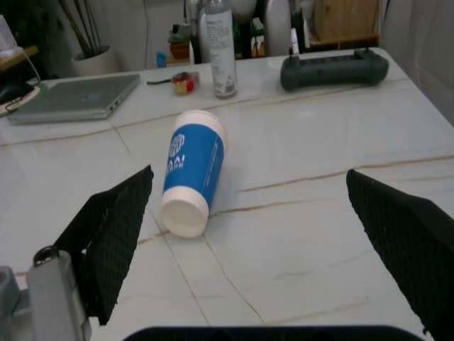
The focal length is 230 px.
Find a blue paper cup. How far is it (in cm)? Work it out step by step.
Location: (199, 138)
Endpoints: (166, 168), (218, 178)
Size in pixels = √((218 - 166)² + (178 - 168)²) = 53 px
True size ≈ 6.2 cm
Depth = focal length · true size / size in pixels = 230 · 6.2 / 53 = 26.9 cm
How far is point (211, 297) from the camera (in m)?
0.240
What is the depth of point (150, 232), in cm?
30.8
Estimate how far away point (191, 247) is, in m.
0.283
